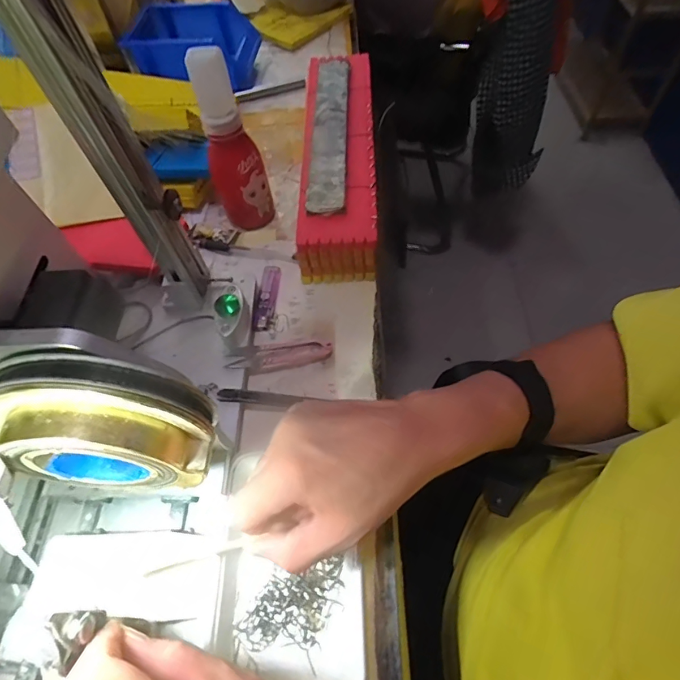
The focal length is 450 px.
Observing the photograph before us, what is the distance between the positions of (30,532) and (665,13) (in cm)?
216.3

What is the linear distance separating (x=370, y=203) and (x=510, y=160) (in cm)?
79.2

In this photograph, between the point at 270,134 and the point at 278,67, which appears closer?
the point at 270,134

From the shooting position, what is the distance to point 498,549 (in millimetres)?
381

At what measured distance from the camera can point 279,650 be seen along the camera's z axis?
0.319m

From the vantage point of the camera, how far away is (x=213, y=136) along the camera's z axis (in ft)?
1.501

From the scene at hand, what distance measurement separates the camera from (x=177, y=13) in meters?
0.698

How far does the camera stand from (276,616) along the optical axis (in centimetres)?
32.9

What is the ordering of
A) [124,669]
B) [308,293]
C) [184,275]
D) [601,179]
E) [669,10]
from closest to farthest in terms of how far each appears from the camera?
[124,669] → [184,275] → [308,293] → [601,179] → [669,10]

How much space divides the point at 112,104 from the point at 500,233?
129.8 cm

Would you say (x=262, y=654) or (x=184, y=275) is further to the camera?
(x=184, y=275)

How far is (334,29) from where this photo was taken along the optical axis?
741mm

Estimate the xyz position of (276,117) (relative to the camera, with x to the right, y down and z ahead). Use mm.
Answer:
(-92, -321, 651)

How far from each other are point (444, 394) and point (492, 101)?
0.812m

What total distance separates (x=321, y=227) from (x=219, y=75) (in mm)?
167

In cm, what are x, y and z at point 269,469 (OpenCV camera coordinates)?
(-4.3, 7.9, 27.3)

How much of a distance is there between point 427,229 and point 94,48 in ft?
3.109

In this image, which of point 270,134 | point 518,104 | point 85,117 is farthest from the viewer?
point 518,104

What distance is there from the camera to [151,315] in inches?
18.37

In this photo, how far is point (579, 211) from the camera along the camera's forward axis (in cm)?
135.8

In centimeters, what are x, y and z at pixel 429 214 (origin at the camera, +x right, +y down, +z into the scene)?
(25.9, -36.6, 131.2)

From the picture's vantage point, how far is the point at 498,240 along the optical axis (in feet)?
4.730

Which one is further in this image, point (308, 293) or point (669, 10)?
point (669, 10)
